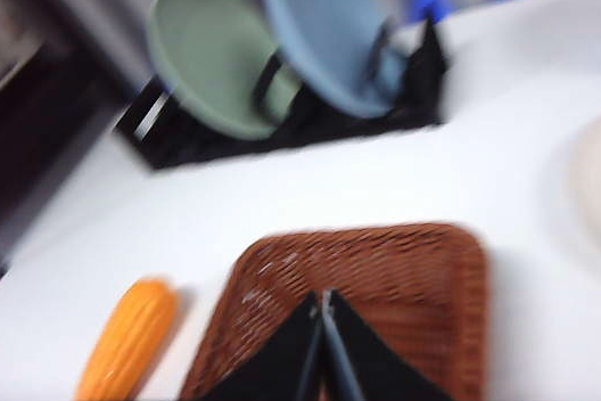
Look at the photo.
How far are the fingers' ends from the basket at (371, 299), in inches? 11.2
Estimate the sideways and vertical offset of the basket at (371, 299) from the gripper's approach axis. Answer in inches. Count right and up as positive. [1.5, -5.6]
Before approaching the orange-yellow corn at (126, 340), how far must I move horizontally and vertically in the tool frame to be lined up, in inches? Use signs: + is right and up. [-6.5, -7.4]
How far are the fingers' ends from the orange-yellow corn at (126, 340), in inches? 14.1
